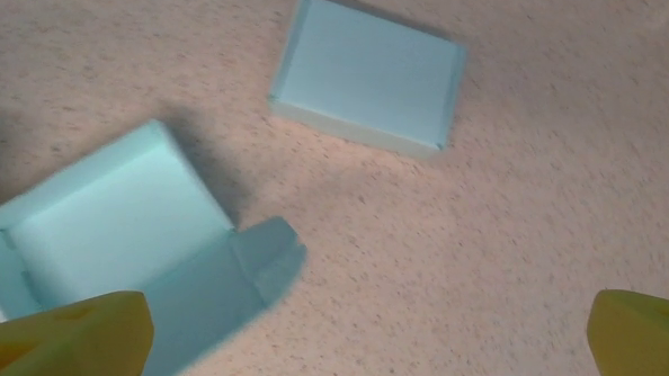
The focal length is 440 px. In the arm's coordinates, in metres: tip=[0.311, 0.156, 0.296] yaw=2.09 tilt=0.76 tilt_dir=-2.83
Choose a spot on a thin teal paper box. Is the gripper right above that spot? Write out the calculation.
Thin teal paper box: pixel (372, 80)
Going straight down, the gripper lands at: (300, 287)
Gap right in the image ~ 0.054 m
Gap up in the image ~ 0.169 m
Image right, in the arm's axes = (cos(yaw), sin(yaw)) = (cos(2.09), sin(2.09)) = (-0.496, 0.868)
Image up, in the arm's axes = (-sin(yaw), cos(yaw)) = (-0.868, -0.496)
Move = gap right * image right + gap up * image up = 0.054 * (-0.496, 0.868) + 0.169 * (-0.868, -0.496) = (-0.173, -0.037) m
Goal = tip + move = (0.311, 0.156) + (-0.173, -0.037) = (0.138, 0.119) m
Distance to move = sqrt((-0.173)**2 + (-0.037)**2) = 0.177 m
Lined up (within 0.02 m)? 0.177 >= 0.02, so no
